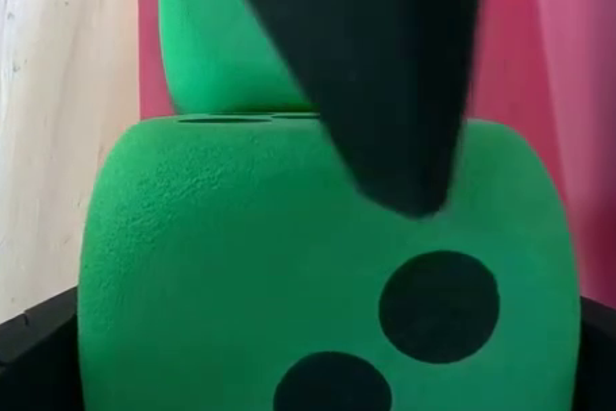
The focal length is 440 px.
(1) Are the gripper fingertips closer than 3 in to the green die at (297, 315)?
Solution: Yes.
